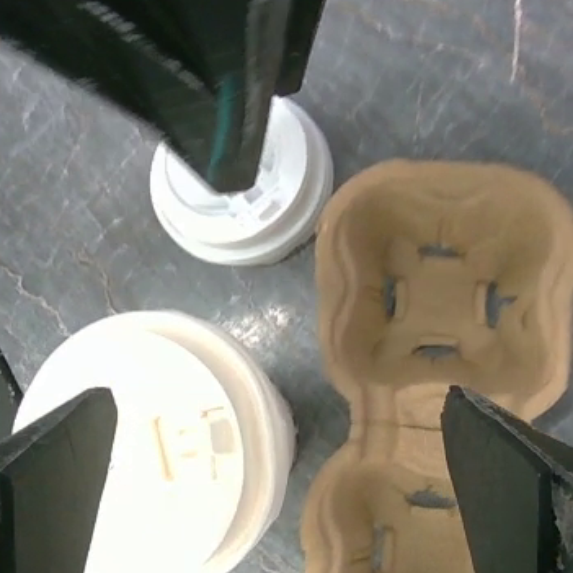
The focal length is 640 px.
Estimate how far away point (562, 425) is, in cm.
27.9
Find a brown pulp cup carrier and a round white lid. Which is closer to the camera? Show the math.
Brown pulp cup carrier: pixel (449, 265), depth ≈ 29.0 cm
Round white lid: pixel (170, 495), depth ≈ 18.7 cm
Comparison: 18.7 < 29.0
Closer: round white lid
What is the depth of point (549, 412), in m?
0.280
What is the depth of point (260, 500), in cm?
18.5
